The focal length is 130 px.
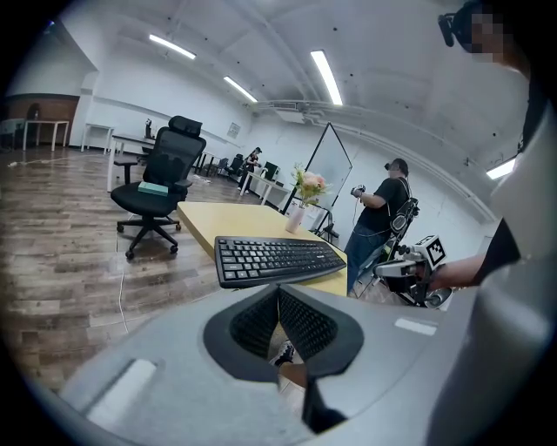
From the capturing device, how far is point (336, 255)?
1.629 ft

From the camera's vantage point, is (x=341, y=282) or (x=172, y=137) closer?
(x=341, y=282)

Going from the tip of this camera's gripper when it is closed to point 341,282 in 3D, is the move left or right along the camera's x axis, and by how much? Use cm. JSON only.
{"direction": "right", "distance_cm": 21.4}

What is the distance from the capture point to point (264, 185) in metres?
4.479

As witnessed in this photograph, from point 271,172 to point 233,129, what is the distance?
2.902 m

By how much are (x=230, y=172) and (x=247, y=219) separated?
17.562ft

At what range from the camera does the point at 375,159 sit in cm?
269.9

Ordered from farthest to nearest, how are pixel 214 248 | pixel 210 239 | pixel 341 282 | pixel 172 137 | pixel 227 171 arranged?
pixel 227 171, pixel 172 137, pixel 341 282, pixel 210 239, pixel 214 248

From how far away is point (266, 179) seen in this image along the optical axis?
11.673ft

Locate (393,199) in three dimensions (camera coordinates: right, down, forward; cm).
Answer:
(86.8, -17.2, 79.6)

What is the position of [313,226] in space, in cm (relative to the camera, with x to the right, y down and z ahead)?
(96.6, 13.5, 350.5)

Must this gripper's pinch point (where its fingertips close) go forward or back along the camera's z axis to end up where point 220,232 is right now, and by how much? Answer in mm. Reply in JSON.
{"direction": "forward", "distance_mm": 279}

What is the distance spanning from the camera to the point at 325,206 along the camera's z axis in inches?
80.57

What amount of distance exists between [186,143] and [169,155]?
0.206 m

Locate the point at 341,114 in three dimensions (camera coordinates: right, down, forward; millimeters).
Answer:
(1665, -2827, 2695)

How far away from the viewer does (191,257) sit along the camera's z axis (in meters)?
1.089

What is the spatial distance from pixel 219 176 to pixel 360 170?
16.619 feet

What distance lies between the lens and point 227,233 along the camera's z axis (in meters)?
0.404

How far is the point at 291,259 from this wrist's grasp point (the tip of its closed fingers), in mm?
258

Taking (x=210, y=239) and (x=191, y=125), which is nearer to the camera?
(x=210, y=239)

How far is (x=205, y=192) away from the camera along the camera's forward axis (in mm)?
2883

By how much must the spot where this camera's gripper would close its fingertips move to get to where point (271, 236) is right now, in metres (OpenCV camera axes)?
(-0.036, 0.004, 0.410)

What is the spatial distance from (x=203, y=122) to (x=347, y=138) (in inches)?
184.14

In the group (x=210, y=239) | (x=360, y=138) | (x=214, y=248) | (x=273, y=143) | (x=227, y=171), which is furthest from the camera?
(x=227, y=171)

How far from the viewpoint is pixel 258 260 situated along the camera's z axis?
30.7 cm

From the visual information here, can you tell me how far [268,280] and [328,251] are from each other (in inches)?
12.55

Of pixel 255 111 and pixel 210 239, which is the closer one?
pixel 210 239
